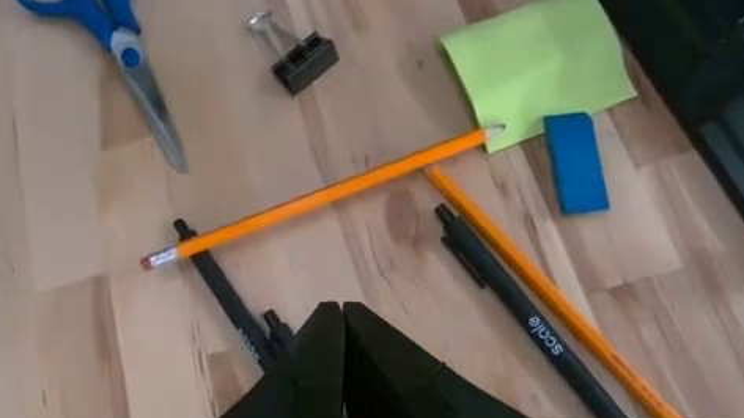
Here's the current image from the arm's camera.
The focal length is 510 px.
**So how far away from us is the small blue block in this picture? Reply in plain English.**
The small blue block appears at a camera distance of 23.5 centimeters.

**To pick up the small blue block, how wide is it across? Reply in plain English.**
Side to side, the width of the small blue block is about 2.2 centimeters.

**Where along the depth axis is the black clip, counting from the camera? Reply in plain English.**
From the lens, the black clip is about 27.6 centimeters away.

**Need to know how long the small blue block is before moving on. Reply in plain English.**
The longest visible dimension of the small blue block is 4.9 centimeters.

